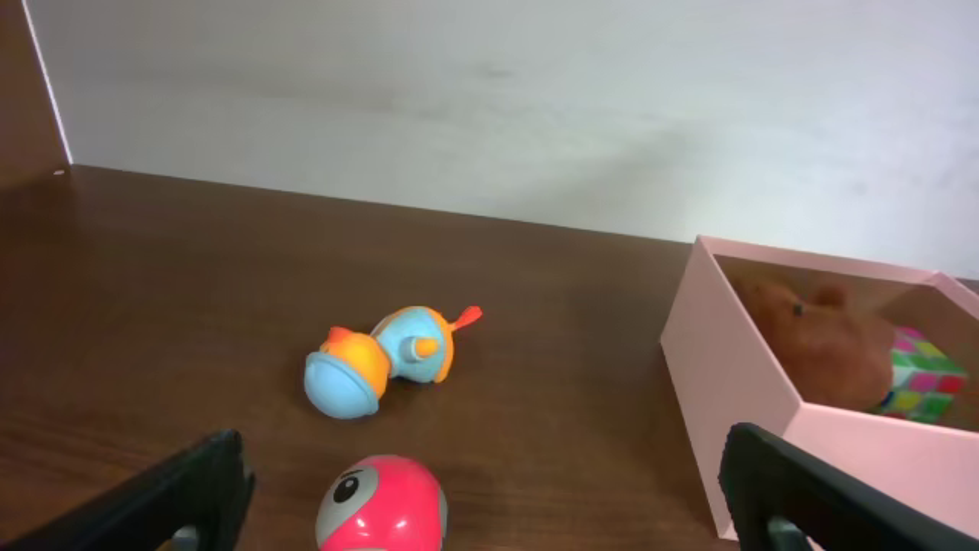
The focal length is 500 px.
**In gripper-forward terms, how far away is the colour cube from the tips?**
20.6 centimeters.

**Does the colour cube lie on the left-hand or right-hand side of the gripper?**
Right.

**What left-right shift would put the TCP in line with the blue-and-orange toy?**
5.5 centimeters to the left.

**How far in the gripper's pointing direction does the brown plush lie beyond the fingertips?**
20.3 centimeters.

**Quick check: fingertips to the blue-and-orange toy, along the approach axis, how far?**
20.4 centimeters.

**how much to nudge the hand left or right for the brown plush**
22.5 centimeters to the right.

